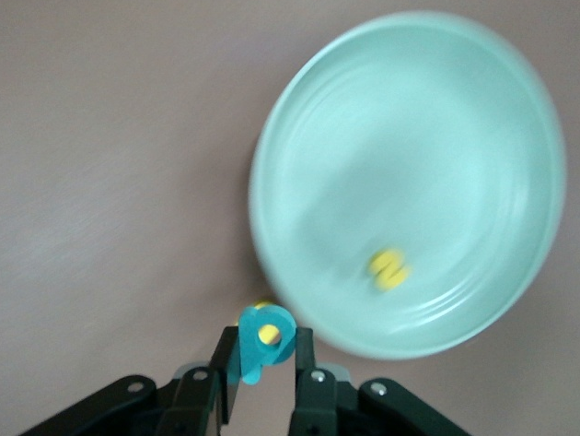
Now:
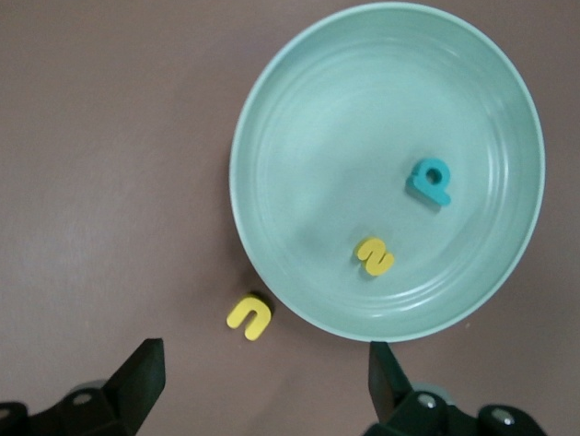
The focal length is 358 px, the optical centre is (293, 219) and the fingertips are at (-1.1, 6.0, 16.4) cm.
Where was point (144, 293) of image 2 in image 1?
[148, 296]
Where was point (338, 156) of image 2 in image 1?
[358, 166]
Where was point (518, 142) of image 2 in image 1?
[531, 168]
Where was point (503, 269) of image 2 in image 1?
[511, 290]
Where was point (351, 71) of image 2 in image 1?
[376, 83]
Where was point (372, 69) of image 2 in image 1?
[397, 83]
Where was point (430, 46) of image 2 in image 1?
[455, 66]
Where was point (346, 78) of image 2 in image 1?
[371, 90]
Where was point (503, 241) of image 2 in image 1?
[514, 260]
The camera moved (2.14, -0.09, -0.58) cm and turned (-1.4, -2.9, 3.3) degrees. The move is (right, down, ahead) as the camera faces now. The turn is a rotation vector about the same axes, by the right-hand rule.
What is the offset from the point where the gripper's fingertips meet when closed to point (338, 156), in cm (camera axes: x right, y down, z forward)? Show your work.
Match in image 1: (358, 166)
Lens distortion: small
With the camera's turn undone = (358, 166) rotated by (1.4, 2.9, -3.3) degrees = (374, 152)
Parallax in x = 374 - 338 = 36 px
Pixels from centre = 374 - 293 = 81 px
Depth = (focal length * move right - pixels from centre * move ahead) / parallax = (358 * 2.14 - 81 * (-0.58)) / 36 = (766.12 - (-46.98)) / 36 = 813.1 / 36 = 22.6 cm
Right of the camera = (x - centre x) * depth / focal length = (338 - 293) * 22.6 / 358 = 2.8 cm
Down from the camera = (y - centre y) * depth / focal length = (156 - 219) * 22.6 / 358 = -4.0 cm
From the fingertips = (right, down, depth) - fingertips = (2.8, -4.0, 22.6) - (-1.1, 6.0, 16.4) = (3.9, -10.0, 6.2) cm
Between the fingers? no
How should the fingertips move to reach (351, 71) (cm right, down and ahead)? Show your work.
Match in image 1: (376, 83)
Lens distortion: small
With the camera's turn undone = (376, 83) rotated by (1.4, 2.9, -3.3) degrees = (388, 66)
Parallax in x = 388 - 351 = 37 px
Pixels from centre = 388 - 293 = 95 px
Depth = (focal length * move right - pixels from centre * move ahead) / parallax = (358 * 2.14 - 95 * (-0.58)) / 37 = (766.12 - (-55.1)) / 37 = 821.22 / 37 = 22.2 cm
Right of the camera = (x - centre x) * depth / focal length = (351 - 293) * 22.2 / 358 = 3.6 cm
Down from the camera = (y - centre y) * depth / focal length = (71 - 219) * 22.2 / 358 = -9.2 cm
From the fingertips = (right, down, depth) - fingertips = (3.6, -9.2, 22.2) - (-1.1, 6.0, 16.4) = (4.7, -15.2, 5.8) cm
Between the fingers? no
